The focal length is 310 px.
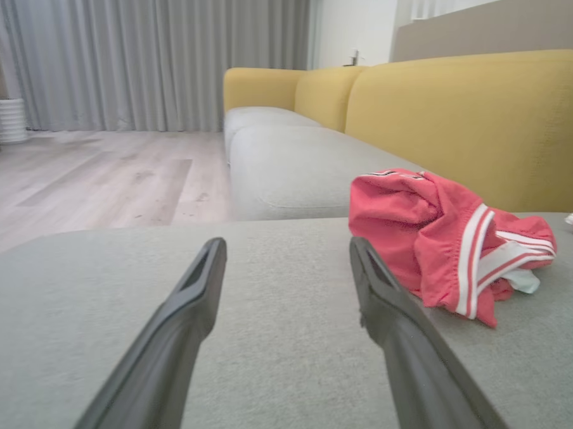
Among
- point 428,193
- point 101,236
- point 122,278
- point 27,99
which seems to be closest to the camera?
point 428,193

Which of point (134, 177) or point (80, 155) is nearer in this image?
point (134, 177)

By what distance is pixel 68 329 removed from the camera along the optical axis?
9.65 inches

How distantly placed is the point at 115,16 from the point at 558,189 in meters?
3.88

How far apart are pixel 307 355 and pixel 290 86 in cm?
281.3

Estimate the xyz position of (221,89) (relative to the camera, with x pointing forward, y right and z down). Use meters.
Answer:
(3.549, -0.736, -1.423)

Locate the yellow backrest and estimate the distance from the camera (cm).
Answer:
[490, 123], 77.4 cm

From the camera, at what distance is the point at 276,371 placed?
21.3 cm

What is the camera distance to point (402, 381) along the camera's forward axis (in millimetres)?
66

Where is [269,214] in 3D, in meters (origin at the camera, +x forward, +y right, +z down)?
(0.642, -0.036, 0.000)

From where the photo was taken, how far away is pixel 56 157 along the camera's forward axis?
227.6 cm

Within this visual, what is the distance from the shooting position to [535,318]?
0.876 feet

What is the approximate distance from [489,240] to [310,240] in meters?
0.20

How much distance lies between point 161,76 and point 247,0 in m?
1.21

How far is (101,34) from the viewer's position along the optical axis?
10.249 feet

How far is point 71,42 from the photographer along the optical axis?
3096 millimetres

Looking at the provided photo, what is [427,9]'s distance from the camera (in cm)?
175.4

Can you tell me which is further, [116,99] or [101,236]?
[116,99]
